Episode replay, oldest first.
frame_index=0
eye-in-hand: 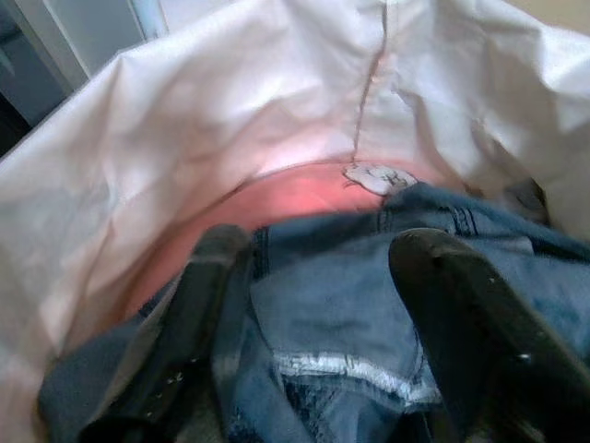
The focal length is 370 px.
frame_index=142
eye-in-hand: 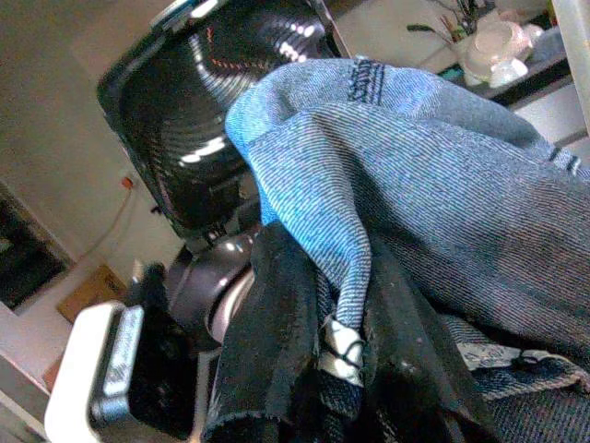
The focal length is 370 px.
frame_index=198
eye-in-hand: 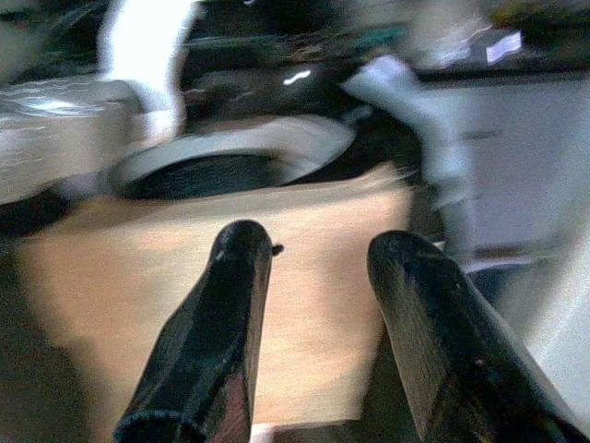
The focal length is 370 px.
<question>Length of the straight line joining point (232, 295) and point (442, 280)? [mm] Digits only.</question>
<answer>40</answer>
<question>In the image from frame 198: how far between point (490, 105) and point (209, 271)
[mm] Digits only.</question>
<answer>1020</answer>
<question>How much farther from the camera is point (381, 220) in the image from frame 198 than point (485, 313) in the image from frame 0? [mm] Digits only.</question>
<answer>313</answer>
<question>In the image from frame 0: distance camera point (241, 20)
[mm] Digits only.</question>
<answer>239</answer>
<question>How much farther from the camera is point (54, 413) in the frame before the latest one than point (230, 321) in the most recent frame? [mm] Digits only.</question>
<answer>59</answer>
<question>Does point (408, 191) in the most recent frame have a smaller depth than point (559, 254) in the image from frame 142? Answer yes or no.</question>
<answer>No.</answer>
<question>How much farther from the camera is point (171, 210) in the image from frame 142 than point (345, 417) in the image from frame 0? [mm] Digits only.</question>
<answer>657</answer>
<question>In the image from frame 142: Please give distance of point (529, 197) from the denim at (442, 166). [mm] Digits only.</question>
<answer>20</answer>
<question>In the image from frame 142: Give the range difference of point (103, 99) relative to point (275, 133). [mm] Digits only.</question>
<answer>699</answer>
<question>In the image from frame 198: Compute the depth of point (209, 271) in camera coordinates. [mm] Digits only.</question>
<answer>75</answer>
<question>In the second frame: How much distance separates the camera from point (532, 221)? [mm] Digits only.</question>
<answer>82</answer>
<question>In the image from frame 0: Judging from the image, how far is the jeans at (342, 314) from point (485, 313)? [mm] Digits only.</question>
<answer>140</answer>
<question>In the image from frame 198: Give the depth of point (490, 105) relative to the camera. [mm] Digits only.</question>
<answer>916</answer>
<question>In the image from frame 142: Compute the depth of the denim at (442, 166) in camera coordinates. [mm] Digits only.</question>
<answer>85</answer>
